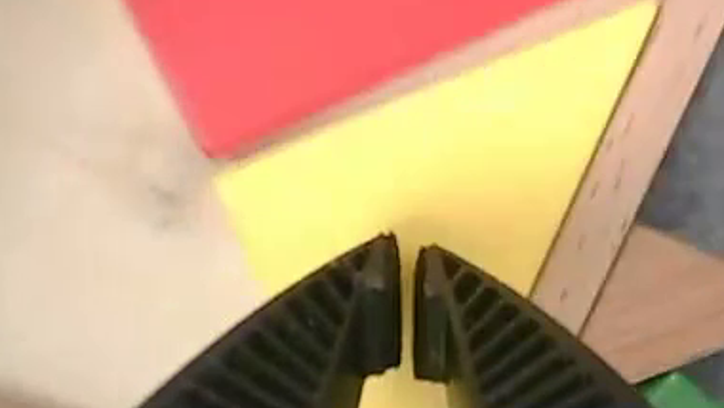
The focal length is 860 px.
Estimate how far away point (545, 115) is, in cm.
12.4
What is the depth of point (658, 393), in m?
0.132
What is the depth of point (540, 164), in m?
0.125
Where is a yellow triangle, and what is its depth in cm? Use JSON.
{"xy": [467, 164], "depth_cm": 12.5}
